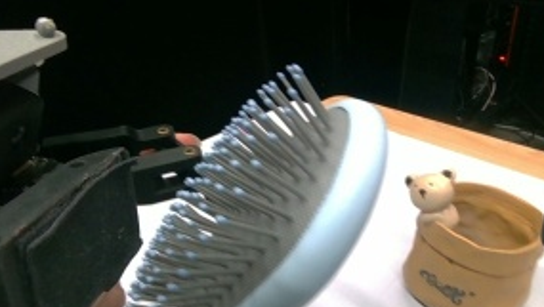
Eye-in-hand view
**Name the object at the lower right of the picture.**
A tan pot with a bear figure

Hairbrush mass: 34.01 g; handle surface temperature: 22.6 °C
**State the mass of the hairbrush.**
The hairbrush has a mass of 34.01 g.

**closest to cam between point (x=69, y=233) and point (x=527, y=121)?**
Point (x=69, y=233) is closer.

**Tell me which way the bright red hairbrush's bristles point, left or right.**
The hairbrush isn't bright red but light blue and grey, and its bristles point to the left.

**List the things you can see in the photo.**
There is a hairbrush, a tan pot with a small bear figure on its rim, a white surface with a wooden edge, and parts of a black gripper.

